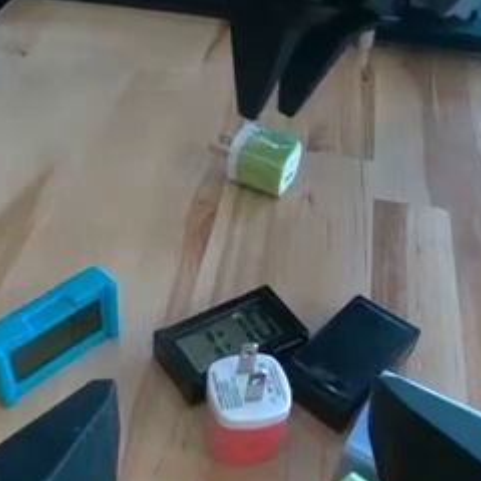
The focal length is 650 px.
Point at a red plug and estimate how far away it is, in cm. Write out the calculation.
Location: (243, 411)
Edges: (209, 402), (291, 402)
Size in the image = 291 - 209 = 82 px
Real size ~ 3.1 cm
Depth = focal length * real size / size in the image = 650 * 3.1 / 82 = 24.6 cm
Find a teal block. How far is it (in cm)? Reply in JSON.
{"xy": [47, 333], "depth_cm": 27.1}
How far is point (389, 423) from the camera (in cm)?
9.7
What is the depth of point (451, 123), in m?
0.452
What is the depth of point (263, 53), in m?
0.332
